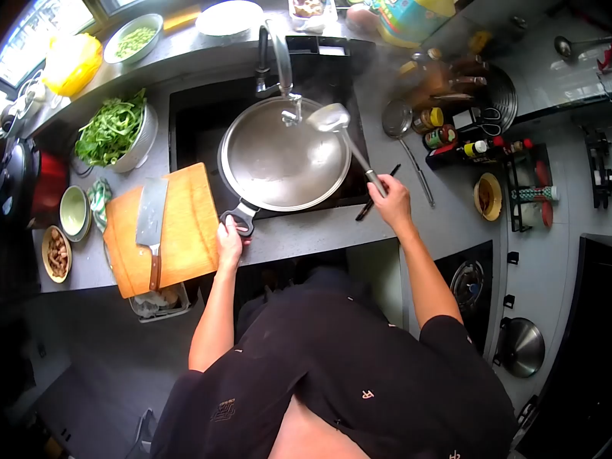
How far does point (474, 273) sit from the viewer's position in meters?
0.762

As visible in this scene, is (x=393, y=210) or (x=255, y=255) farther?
(x=255, y=255)

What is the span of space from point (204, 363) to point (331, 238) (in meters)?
0.475

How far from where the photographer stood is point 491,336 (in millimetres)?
879

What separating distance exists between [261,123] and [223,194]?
30.9 centimetres

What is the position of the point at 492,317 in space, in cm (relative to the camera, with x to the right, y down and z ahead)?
(95.7, 45.7, 87.0)

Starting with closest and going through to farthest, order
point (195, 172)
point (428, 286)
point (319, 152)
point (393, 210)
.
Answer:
point (428, 286) < point (393, 210) < point (195, 172) < point (319, 152)

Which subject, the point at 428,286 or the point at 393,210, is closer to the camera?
the point at 428,286

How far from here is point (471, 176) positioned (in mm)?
780

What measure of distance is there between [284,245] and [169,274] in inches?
13.90

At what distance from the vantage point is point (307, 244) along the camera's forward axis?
0.671 metres

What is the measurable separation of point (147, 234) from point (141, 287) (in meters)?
0.163

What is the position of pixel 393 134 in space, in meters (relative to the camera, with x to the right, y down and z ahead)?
(0.279, -0.309, 0.684)

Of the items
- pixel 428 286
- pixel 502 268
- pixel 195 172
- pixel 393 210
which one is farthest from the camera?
pixel 502 268

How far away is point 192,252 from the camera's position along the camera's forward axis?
23.66 inches

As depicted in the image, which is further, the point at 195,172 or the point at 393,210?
the point at 195,172

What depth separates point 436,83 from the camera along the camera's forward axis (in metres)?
0.523

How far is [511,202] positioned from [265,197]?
958 millimetres

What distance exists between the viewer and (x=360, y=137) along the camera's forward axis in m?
0.722

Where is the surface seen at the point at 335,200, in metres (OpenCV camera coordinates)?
(0.084, -0.083, 0.669)

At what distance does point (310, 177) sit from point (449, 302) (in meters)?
0.517

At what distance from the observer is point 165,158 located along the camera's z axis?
0.585 metres

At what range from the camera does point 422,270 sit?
0.418 meters
